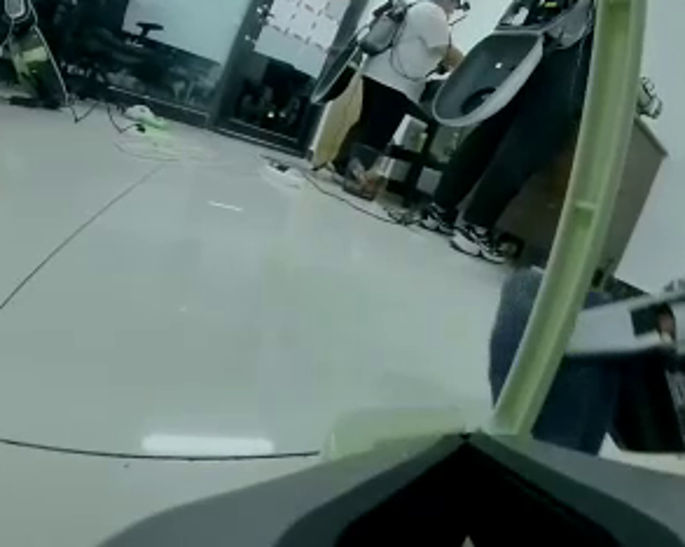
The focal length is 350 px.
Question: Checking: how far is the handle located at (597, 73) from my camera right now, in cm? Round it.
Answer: 8 centimetres

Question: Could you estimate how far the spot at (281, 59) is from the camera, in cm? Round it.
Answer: 306 centimetres

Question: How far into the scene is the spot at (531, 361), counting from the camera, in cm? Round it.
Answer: 11 centimetres

